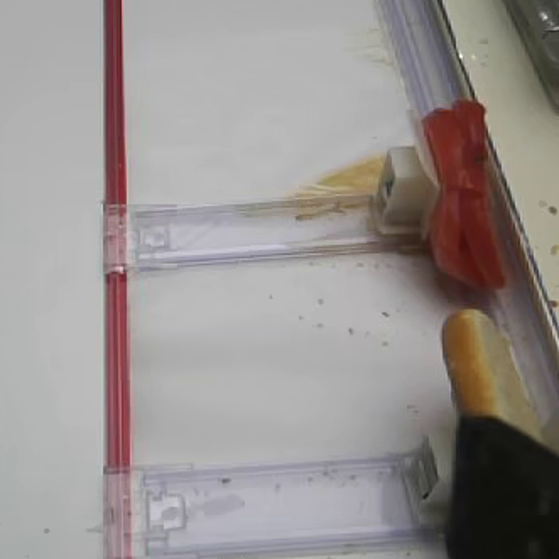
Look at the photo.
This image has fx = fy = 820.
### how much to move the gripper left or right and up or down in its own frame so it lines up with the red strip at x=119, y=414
25 mm to the left, 112 mm down

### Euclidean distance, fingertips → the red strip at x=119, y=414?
240 mm

